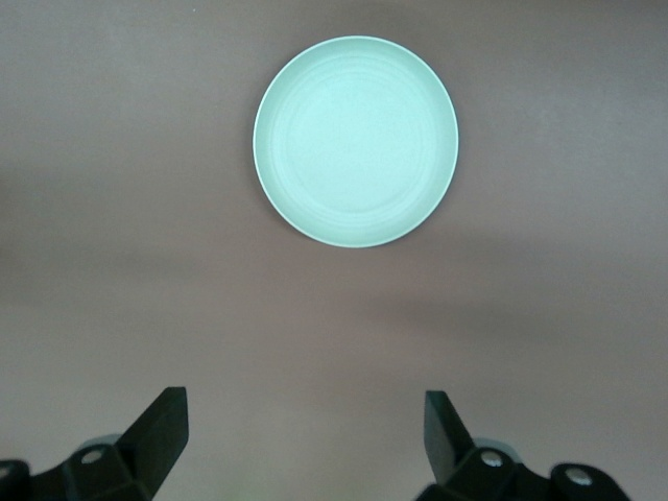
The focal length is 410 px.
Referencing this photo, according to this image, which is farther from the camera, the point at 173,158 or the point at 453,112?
the point at 173,158

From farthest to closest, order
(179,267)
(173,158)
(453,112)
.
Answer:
(179,267)
(173,158)
(453,112)

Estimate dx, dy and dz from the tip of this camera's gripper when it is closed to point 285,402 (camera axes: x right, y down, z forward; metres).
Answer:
(-0.061, 0.149, 0.397)

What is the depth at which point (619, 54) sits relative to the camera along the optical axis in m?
0.442

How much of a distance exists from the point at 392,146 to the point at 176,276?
309 mm

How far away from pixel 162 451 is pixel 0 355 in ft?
1.885

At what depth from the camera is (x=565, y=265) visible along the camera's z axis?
1.664ft

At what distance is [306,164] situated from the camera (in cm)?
46.6

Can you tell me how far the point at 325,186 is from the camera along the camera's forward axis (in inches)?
18.66

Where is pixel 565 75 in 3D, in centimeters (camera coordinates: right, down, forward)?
(25.5, -19.7, 44.7)

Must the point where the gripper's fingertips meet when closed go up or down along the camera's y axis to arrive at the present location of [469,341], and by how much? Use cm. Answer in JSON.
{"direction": "down", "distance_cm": 5.9}

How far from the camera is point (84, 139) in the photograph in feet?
1.518

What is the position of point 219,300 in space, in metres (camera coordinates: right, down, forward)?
(-0.150, 0.061, 0.518)

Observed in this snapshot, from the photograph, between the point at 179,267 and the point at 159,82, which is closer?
the point at 159,82

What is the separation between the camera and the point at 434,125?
1.478 ft

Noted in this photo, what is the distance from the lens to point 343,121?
1.495 ft

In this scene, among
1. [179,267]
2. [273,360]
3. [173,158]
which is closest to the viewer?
[173,158]

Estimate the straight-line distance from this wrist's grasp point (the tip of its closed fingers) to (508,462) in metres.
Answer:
0.083

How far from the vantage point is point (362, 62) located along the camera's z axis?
1.428ft

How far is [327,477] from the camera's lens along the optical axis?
59.8cm

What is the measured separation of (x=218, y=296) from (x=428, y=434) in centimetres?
41.9

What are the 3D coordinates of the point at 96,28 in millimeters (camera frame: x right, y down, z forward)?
(-260, -242, 432)

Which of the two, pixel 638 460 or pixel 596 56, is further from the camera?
pixel 638 460

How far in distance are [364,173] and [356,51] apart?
5.13 inches

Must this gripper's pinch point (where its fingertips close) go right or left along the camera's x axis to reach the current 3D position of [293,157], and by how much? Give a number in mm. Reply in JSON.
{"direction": "left", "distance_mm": 38}

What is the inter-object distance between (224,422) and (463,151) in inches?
18.97

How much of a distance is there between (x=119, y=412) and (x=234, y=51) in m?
0.502
